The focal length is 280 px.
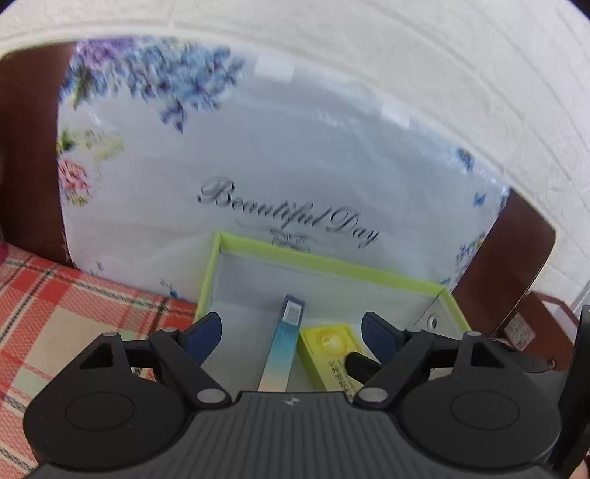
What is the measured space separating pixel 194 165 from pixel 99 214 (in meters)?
0.12

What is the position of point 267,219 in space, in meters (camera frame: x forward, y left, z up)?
(0.245, 0.021, 0.027)

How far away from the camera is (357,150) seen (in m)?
0.22

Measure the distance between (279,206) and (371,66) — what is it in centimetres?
15.5

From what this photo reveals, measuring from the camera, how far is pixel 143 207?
0.739ft

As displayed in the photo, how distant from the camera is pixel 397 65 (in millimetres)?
195

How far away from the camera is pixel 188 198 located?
0.742 feet

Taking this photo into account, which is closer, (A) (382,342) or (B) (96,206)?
(A) (382,342)

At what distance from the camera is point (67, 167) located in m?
0.19

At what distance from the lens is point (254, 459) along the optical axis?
40 mm

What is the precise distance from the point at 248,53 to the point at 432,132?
0.574 feet

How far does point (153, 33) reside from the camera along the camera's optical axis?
156 mm

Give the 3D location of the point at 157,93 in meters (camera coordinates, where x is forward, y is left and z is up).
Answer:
(0.172, 0.106, 0.124)

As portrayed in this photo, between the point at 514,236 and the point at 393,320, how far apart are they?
0.707 feet

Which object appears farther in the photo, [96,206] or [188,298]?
[188,298]

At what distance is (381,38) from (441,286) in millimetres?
287

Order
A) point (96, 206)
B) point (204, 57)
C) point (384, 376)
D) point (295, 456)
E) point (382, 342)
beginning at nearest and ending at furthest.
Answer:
1. point (295, 456)
2. point (384, 376)
3. point (382, 342)
4. point (204, 57)
5. point (96, 206)

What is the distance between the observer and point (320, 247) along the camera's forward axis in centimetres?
26.7

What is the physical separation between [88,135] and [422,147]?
302mm

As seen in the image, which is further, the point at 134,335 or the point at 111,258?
the point at 111,258

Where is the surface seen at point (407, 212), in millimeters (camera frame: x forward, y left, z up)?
(253, -115, 37)

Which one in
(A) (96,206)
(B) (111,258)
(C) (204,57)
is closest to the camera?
(C) (204,57)

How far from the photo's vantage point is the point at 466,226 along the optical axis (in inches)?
10.58
